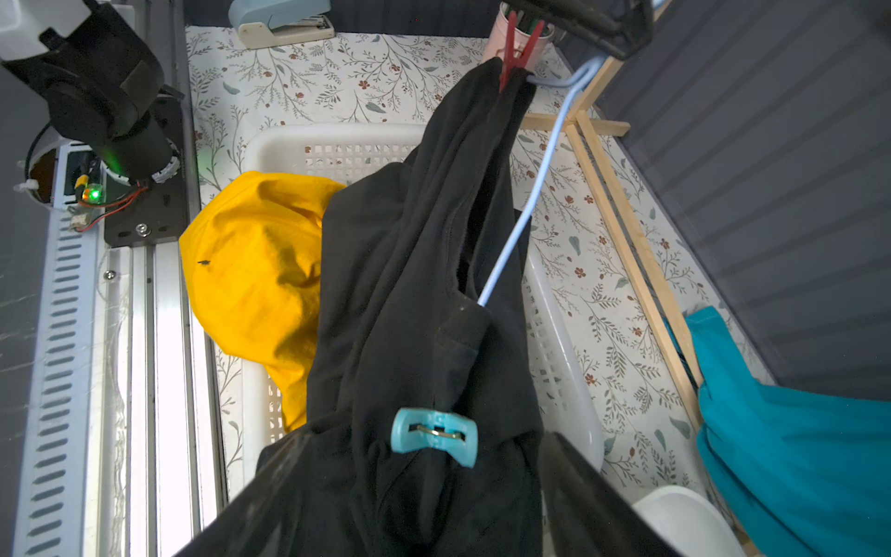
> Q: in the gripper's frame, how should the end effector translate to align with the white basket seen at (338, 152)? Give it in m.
Left: 0.102 m, up: 0.047 m
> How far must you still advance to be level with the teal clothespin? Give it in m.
0.032 m
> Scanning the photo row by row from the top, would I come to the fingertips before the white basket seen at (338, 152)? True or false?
False
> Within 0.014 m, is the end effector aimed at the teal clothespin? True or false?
False
